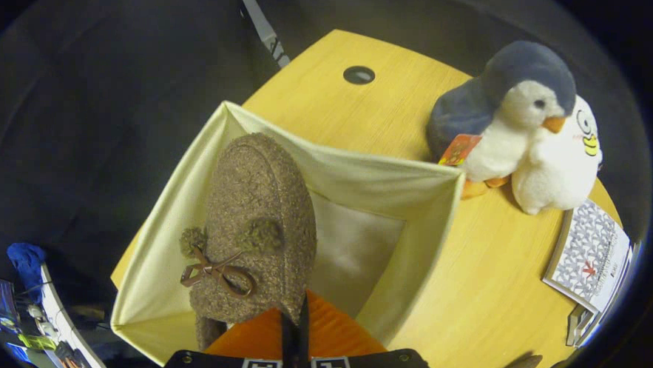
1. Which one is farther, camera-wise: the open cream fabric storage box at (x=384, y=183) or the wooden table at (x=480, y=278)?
Out of the open cream fabric storage box at (x=384, y=183) and the wooden table at (x=480, y=278), the one further from the camera is the wooden table.
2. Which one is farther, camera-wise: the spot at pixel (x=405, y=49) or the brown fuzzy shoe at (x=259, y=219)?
Out of the spot at pixel (x=405, y=49) and the brown fuzzy shoe at (x=259, y=219), the one further from the camera is the spot at pixel (x=405, y=49).
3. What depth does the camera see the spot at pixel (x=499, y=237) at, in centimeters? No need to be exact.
In camera coordinates, the spot at pixel (x=499, y=237) has a depth of 27 cm.
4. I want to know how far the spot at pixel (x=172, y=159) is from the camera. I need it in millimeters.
Seen from the camera, the spot at pixel (x=172, y=159) lies at a depth of 678 mm.
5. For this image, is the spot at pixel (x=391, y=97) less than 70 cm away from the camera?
yes
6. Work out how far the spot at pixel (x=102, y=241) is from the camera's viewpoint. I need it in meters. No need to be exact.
From the lens, the spot at pixel (x=102, y=241) is about 0.56 m away.
